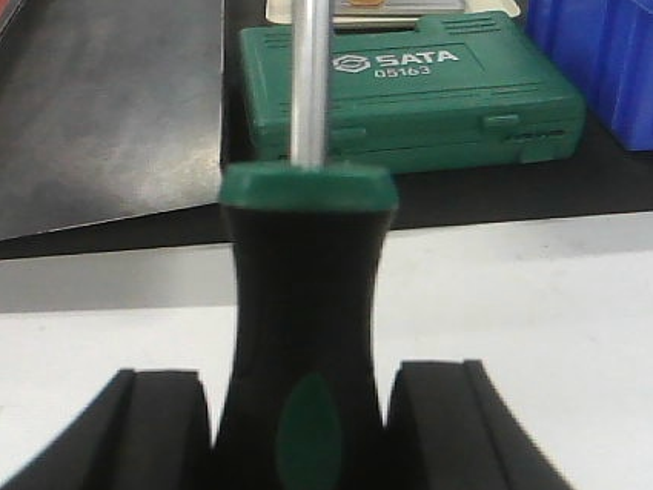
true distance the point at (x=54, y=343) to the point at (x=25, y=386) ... 5 centimeters
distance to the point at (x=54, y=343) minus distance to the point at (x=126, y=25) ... -42 centimeters
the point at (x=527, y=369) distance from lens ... 63 centimeters
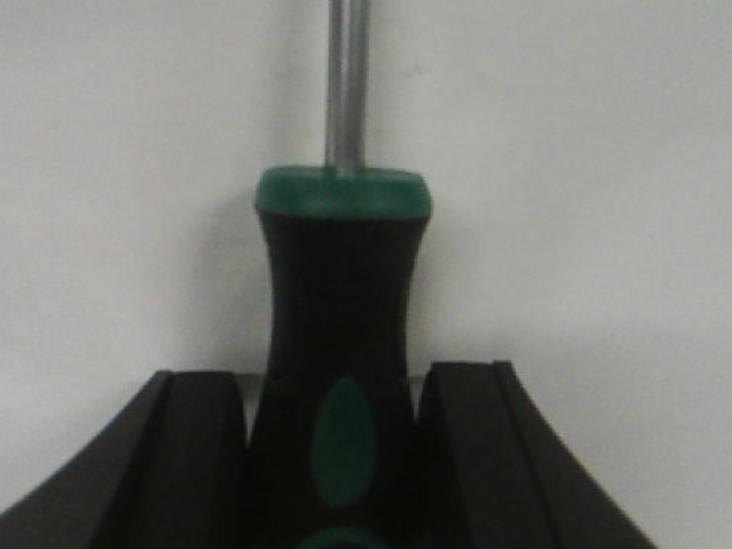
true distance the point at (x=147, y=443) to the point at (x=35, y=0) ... 8 centimeters
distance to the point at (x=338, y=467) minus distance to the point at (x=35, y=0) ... -2 centimeters
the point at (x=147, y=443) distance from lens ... 9 centimeters
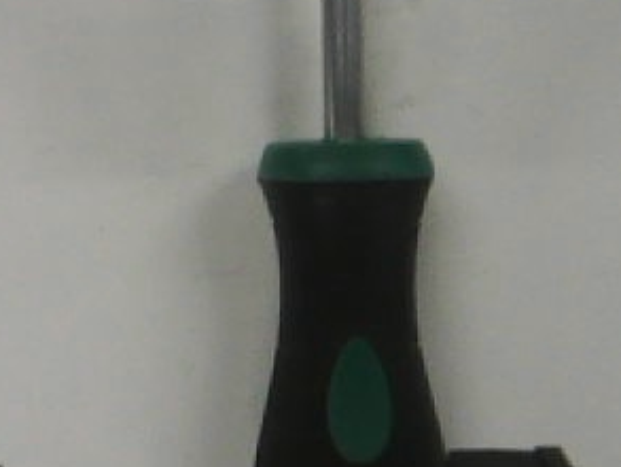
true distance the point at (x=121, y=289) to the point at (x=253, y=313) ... 2 centimeters
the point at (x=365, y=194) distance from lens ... 15 centimeters
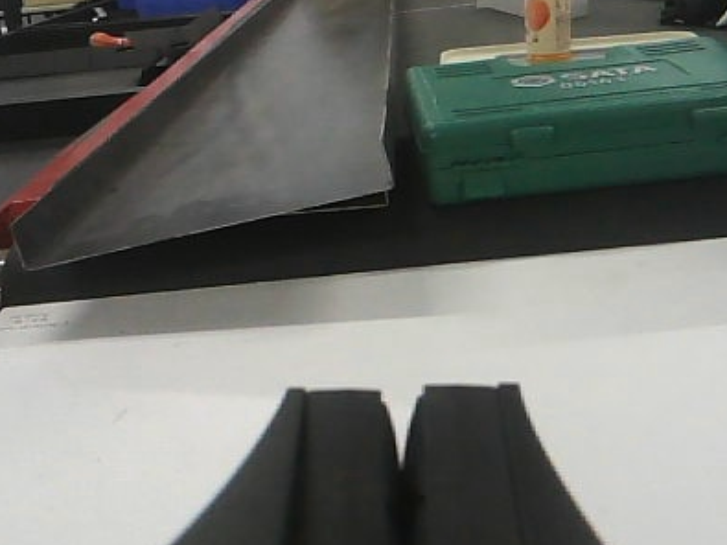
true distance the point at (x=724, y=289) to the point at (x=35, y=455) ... 49 centimeters
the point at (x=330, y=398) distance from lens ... 12 centimeters
